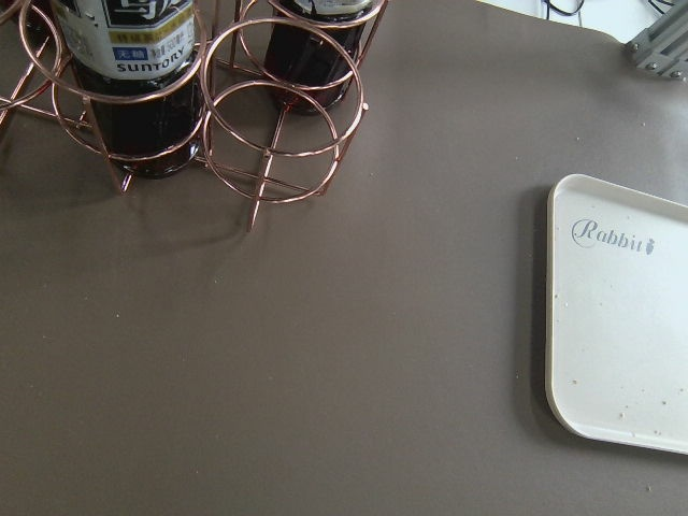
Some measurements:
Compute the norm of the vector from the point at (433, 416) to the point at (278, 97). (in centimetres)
approximately 26 cm
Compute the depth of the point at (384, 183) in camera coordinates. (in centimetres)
approximately 40 cm
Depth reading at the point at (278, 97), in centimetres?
approximately 38 cm
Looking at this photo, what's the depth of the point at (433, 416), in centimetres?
approximately 35 cm
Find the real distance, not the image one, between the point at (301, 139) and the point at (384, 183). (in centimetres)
approximately 7 cm
